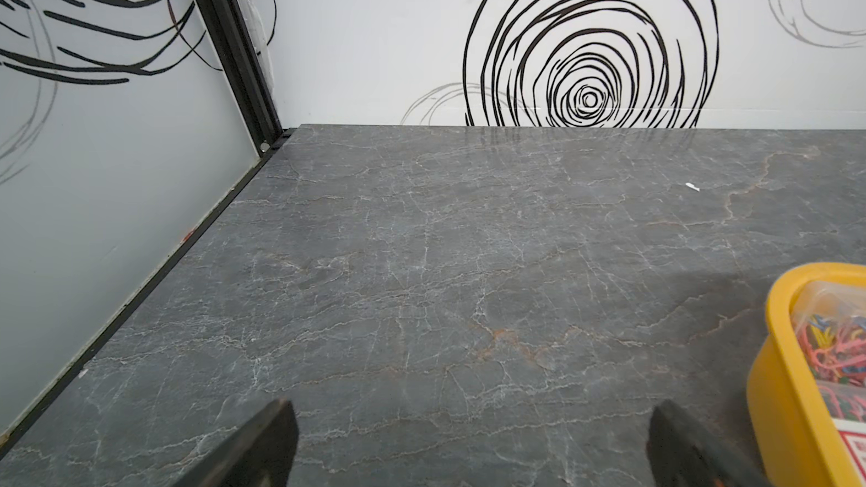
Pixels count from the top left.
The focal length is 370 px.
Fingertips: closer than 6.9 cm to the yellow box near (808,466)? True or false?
False

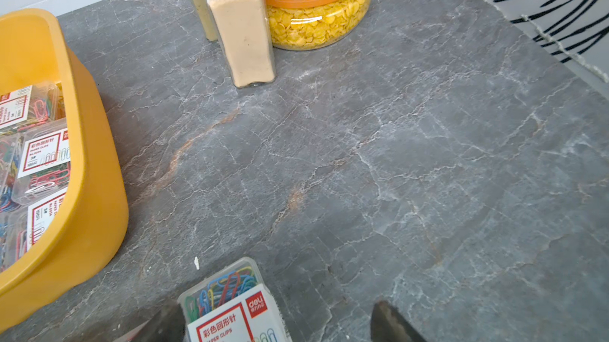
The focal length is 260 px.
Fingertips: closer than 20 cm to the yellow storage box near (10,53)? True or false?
False

